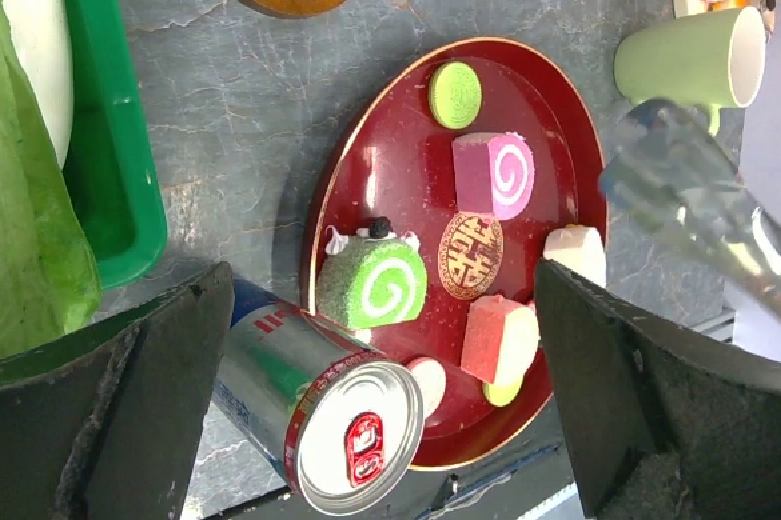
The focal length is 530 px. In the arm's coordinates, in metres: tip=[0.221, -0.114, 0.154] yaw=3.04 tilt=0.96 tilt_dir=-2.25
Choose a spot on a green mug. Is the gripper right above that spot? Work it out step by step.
Green mug: at (702, 60)
Spot straight below the gripper: (203, 217)
Gap right in the image ≈ 0.379 m
Gap up in the image ≈ 0.104 m
Image right, in the arm's axes = (cos(yaw), sin(yaw)) = (cos(3.04), sin(3.04)) = (-0.995, 0.101)
Image up, in the arm's axes = (-sin(yaw), cos(yaw)) = (-0.101, -0.995)
Move = gap right · image right + gap up · image up = 0.379 · (-0.995, 0.101) + 0.104 · (-0.101, -0.995) = (-0.388, -0.065) m
Goal = tip + move = (0.221, -0.114) + (-0.388, -0.065) = (-0.167, -0.179) m
Length of the move = √((-0.388)² + (-0.065)²) = 0.393 m
Lined up (within 0.02 m)? 0.393 ≥ 0.02, so no
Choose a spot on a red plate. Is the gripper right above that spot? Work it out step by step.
Red plate: at (390, 171)
Spot straight below the gripper: (203, 217)
Gap right in the image ≈ 0.118 m
Gap up in the image ≈ 0.020 m
Image right, in the arm's axes = (cos(yaw), sin(yaw)) = (cos(3.04), sin(3.04)) = (-0.995, 0.101)
Image up, in the arm's axes = (-sin(yaw), cos(yaw)) = (-0.101, -0.995)
Move = gap right · image right + gap up · image up = 0.118 · (-0.995, 0.101) + 0.020 · (-0.101, -0.995) = (-0.119, -0.008) m
Goal = tip + move = (0.221, -0.114) + (-0.119, -0.008) = (0.102, -0.122) m
Length of the move = √((-0.119)² + (-0.008)²) = 0.119 m
Lined up (within 0.02 m)? 0.119 ≥ 0.02, so no
